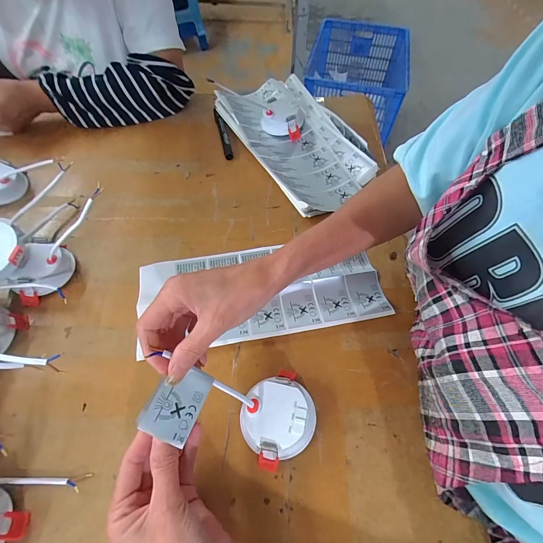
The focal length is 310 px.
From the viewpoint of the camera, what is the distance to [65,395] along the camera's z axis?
1.050 ft

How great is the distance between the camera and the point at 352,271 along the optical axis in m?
0.401

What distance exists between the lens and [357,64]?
2.008 meters

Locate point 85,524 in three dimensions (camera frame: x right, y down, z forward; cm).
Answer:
(-15.8, 21.5, 26.5)

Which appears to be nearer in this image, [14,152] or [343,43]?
[14,152]

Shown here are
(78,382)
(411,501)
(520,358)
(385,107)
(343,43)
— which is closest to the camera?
(520,358)

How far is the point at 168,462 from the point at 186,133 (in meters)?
0.523

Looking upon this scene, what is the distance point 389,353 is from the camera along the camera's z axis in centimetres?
34.6

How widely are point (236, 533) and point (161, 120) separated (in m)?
0.623

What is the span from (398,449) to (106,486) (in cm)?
27.0

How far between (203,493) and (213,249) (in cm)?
26.9

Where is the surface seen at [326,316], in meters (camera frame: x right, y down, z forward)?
(0.065, 0.053, 0.366)

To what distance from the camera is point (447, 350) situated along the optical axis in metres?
0.226

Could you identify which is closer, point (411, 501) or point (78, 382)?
point (411, 501)

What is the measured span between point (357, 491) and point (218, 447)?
0.133 m

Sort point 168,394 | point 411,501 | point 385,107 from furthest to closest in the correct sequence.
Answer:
1. point 385,107
2. point 411,501
3. point 168,394

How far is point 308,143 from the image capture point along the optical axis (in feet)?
1.683

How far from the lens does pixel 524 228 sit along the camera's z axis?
191 mm

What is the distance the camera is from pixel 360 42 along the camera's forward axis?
189.2 cm

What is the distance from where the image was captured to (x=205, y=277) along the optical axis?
25.4 cm

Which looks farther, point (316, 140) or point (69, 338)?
point (316, 140)

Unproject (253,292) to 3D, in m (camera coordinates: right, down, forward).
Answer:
(-0.015, 0.017, 0.254)

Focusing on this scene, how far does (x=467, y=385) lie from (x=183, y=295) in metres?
0.211
